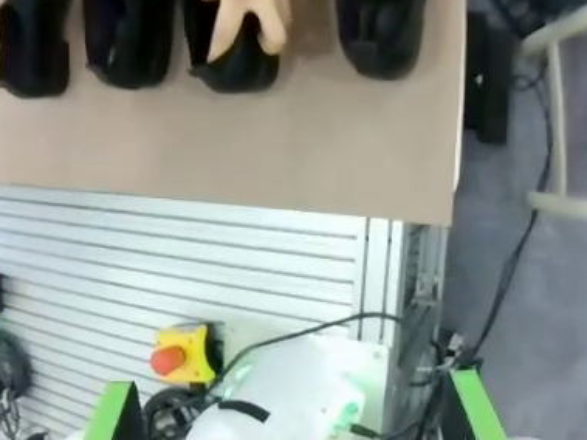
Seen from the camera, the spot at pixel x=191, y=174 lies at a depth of 653 mm.
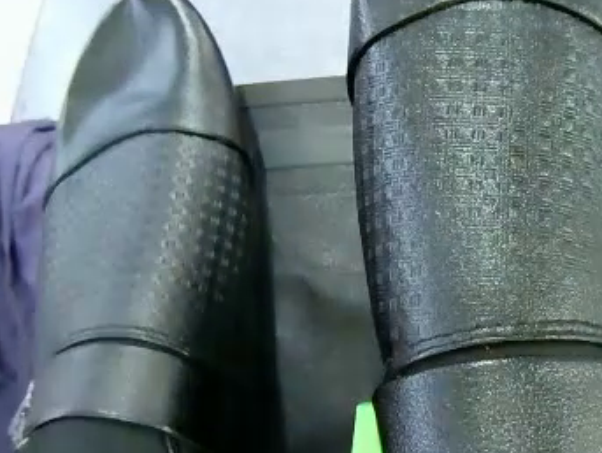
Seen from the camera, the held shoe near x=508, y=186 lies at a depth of 115 mm.
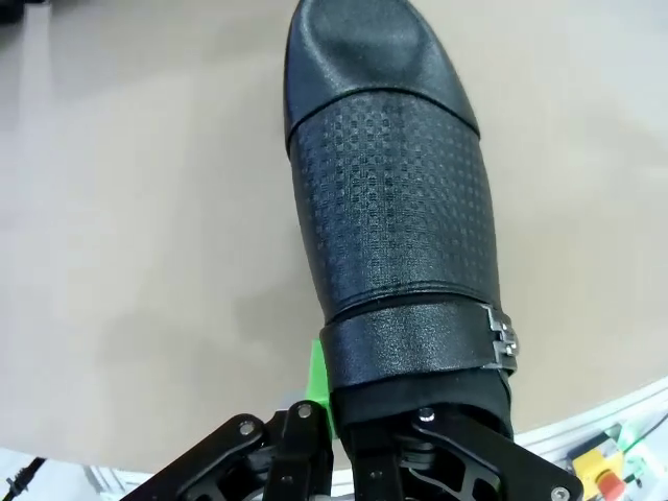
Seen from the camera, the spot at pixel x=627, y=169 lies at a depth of 208 mm.
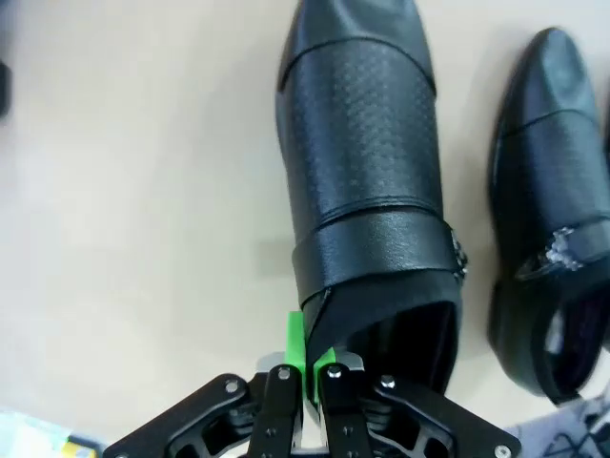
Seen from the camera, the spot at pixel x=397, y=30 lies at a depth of 128 mm.
